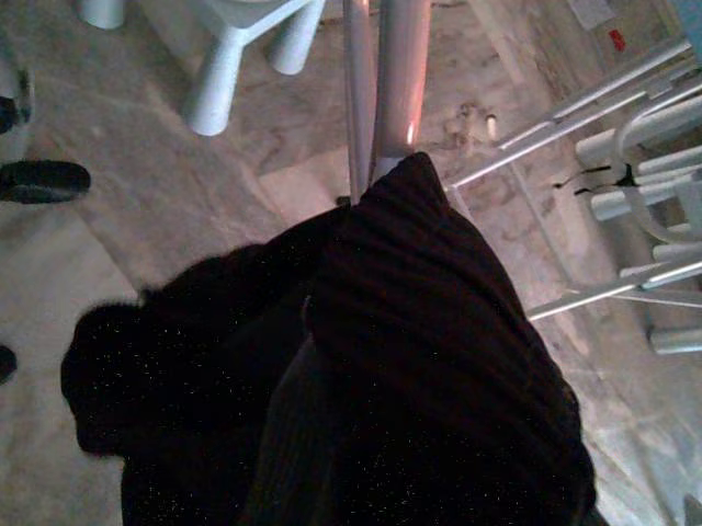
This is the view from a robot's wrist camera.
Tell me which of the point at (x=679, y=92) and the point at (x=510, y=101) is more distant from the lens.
the point at (x=510, y=101)
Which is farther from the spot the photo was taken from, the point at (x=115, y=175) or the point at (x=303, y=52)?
the point at (x=303, y=52)
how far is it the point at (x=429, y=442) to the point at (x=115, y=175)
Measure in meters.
0.845 metres
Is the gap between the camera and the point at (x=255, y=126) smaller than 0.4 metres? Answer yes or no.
no
